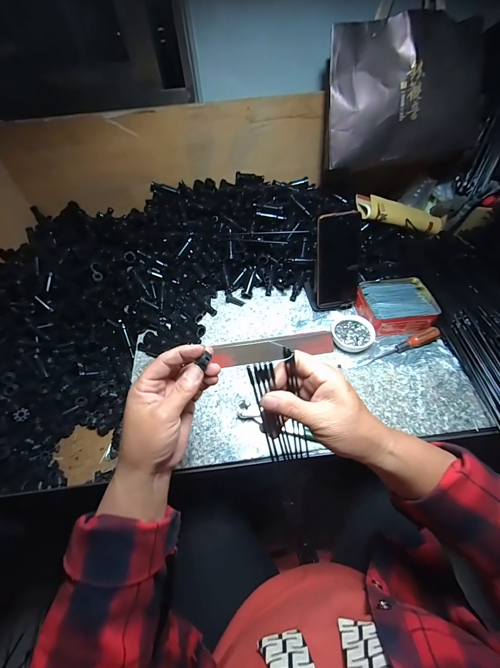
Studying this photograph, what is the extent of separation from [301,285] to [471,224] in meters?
0.425

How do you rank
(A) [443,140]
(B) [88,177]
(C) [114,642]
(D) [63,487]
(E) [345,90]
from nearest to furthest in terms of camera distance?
1. (C) [114,642]
2. (D) [63,487]
3. (E) [345,90]
4. (A) [443,140]
5. (B) [88,177]

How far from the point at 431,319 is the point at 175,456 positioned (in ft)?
1.588

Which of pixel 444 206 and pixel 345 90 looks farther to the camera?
pixel 444 206

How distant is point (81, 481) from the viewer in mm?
414

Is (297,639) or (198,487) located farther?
(198,487)

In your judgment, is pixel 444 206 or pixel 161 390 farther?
pixel 444 206

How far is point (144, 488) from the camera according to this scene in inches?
9.98

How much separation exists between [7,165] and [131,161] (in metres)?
0.261

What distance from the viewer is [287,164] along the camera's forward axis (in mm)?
664

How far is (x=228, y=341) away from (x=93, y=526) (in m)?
0.342

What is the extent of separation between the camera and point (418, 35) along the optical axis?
483 mm

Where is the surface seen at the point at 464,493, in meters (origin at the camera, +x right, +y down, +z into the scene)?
(0.193, 0.143, 0.253)

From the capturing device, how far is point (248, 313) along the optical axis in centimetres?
57.4

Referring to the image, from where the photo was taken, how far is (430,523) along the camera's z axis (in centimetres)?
28.0

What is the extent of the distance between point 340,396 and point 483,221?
645 millimetres

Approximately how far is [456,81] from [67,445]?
37.49 inches

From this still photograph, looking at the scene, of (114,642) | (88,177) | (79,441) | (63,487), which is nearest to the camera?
(114,642)

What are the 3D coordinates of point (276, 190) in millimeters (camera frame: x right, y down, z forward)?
(60, -329, 640)

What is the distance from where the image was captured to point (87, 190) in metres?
0.669

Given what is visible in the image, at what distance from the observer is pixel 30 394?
449 mm

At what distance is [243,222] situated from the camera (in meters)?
0.631

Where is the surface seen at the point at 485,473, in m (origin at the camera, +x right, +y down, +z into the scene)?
(0.219, 0.129, 0.262)
